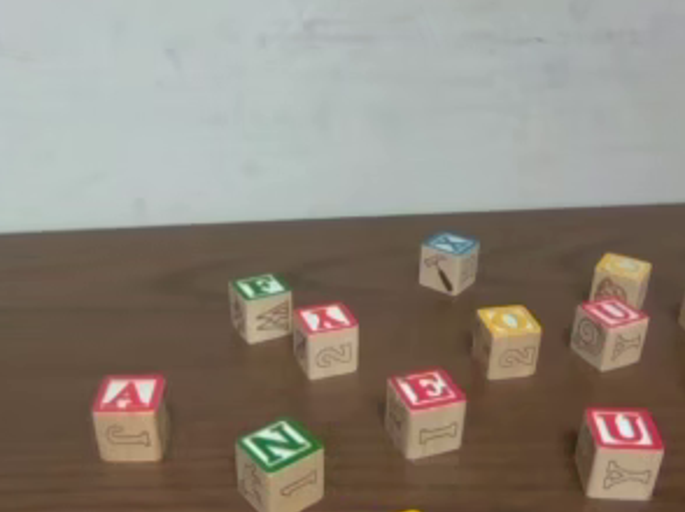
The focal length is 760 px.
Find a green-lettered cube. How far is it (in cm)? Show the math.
Location: (280, 450)
Edges: (263, 429), (300, 509)
Span in pixels = √((300 - 263)² + (509 - 429)²) = 88 px
Real span ≈ 3.9 cm
Distance from the camera = focal length · real span / span in pixels = 760 · 3.9 / 88 = 33.7 cm
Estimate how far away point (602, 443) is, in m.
0.34
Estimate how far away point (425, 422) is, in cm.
36.2
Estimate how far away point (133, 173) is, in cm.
58.5
